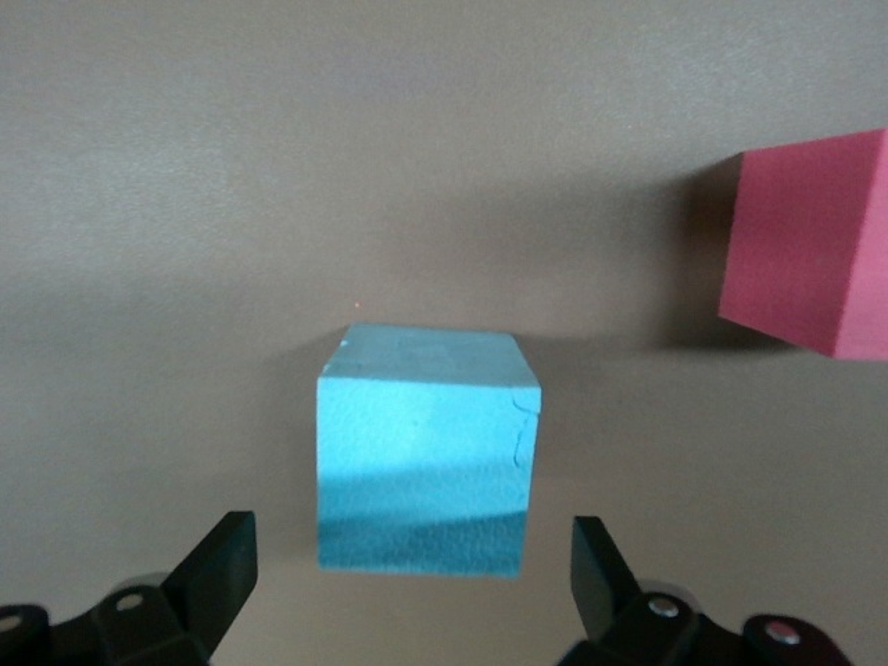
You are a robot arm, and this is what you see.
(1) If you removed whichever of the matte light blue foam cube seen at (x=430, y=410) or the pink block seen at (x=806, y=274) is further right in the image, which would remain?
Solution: the matte light blue foam cube
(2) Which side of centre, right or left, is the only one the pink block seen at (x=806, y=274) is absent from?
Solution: left
